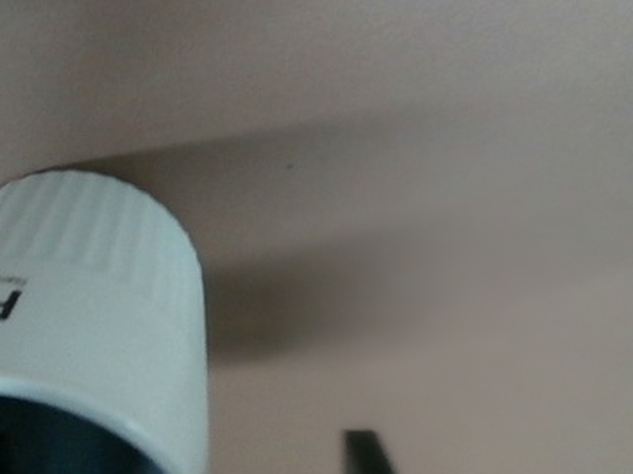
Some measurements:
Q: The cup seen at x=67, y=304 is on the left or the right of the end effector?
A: Left.
